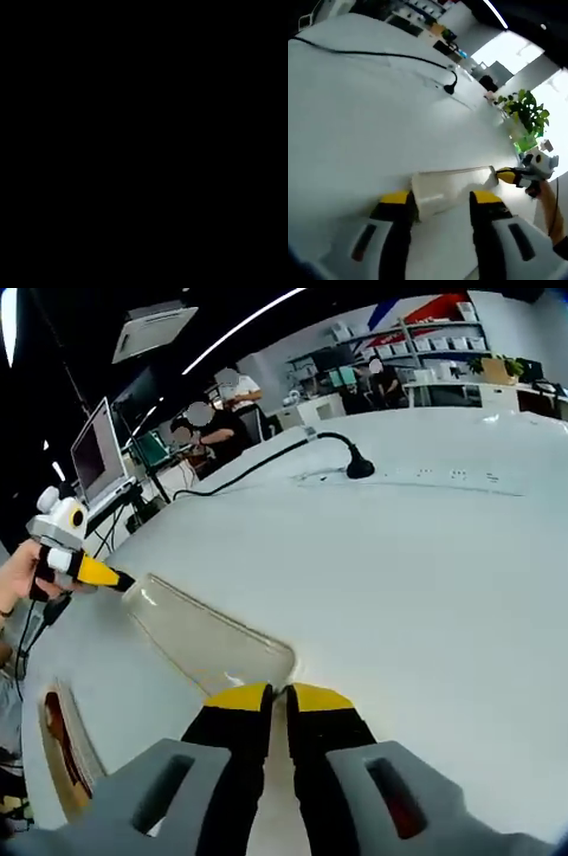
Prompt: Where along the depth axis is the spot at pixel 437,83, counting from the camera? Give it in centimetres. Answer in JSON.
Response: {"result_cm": 33.1}

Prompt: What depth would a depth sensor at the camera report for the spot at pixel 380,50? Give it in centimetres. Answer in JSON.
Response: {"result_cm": 23.8}

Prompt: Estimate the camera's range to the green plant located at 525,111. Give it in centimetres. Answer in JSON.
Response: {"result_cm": 62.4}

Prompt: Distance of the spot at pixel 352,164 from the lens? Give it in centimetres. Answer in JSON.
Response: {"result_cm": 10.3}

